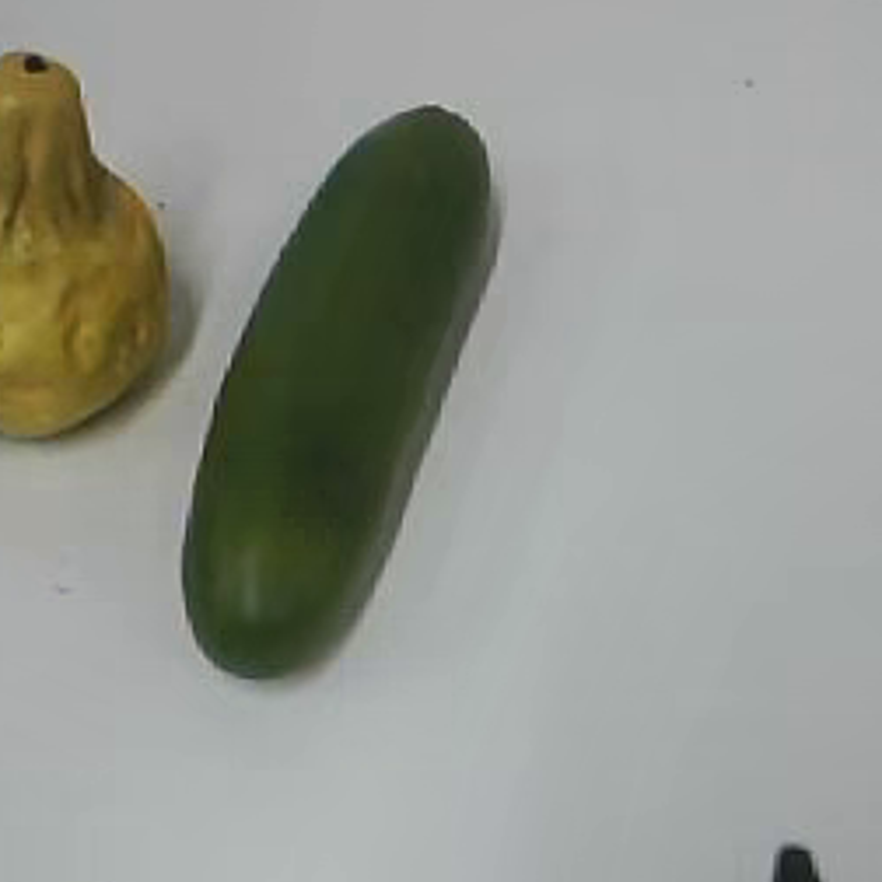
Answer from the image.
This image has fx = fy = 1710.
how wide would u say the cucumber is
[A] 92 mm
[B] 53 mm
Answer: [B] 53 mm
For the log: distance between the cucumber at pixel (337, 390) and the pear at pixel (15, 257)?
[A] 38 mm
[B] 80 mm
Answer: [B] 80 mm
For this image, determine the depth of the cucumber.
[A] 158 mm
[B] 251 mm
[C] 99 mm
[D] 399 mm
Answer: [D] 399 mm
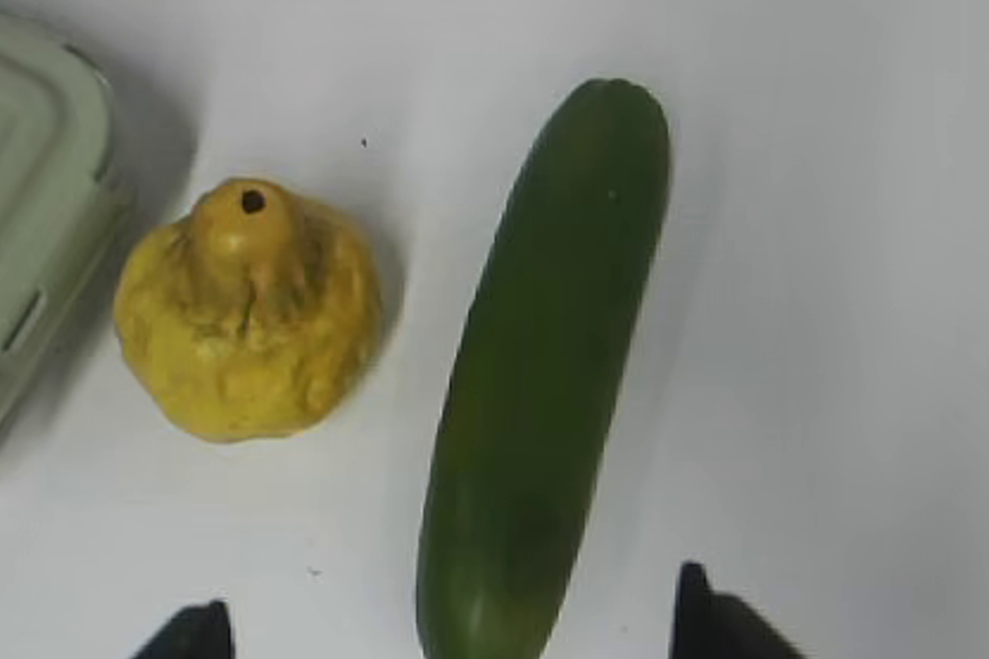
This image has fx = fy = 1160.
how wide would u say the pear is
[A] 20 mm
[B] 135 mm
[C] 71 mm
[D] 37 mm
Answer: [C] 71 mm
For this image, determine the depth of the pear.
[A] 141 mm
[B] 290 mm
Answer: [B] 290 mm
